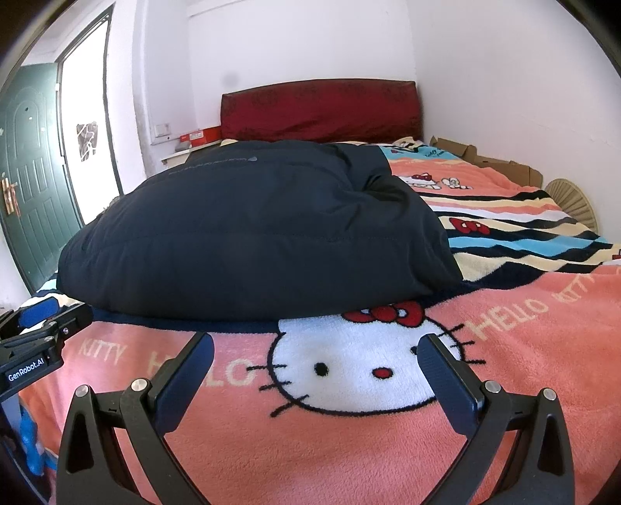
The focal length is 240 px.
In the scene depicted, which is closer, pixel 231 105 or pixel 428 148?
pixel 428 148

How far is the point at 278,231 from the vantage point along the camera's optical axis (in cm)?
17.7

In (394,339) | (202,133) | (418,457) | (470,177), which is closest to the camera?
(418,457)

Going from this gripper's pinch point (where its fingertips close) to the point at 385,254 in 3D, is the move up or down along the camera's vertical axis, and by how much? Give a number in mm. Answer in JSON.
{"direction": "up", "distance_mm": 44}

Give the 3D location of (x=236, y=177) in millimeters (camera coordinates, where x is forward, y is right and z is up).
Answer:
(208, -75, 82)

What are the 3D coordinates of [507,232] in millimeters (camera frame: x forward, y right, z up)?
(348, 365, 62)

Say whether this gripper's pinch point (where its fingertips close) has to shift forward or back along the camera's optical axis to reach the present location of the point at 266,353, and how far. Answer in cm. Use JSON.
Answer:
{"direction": "forward", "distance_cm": 4.6}

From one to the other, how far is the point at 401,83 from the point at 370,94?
0.267 meters

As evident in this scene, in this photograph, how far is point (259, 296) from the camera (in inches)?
7.29

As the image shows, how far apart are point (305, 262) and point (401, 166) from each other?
0.907m

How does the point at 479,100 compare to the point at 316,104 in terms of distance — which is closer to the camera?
the point at 479,100

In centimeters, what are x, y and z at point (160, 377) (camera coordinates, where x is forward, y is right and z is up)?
(6.7, -5.7, -4.1)

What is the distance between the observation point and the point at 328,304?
19.3cm

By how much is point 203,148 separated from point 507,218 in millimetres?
1724

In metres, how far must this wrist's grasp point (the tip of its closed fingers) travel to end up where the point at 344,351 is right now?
0.054

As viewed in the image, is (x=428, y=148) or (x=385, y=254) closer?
(x=385, y=254)

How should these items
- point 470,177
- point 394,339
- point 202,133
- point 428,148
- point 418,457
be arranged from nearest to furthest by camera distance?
point 418,457
point 394,339
point 470,177
point 428,148
point 202,133

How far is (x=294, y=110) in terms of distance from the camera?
1410mm

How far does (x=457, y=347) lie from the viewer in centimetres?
15.5

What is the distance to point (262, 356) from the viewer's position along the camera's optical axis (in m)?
0.172

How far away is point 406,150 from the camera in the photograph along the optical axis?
47.13 inches

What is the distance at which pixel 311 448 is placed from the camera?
0.102 meters

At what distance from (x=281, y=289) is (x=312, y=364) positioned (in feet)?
0.203

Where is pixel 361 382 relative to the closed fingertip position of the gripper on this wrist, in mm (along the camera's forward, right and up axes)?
(13, 29, -40)

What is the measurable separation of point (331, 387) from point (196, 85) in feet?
7.158

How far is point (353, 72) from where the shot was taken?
1328 millimetres

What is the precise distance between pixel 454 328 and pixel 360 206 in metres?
0.130
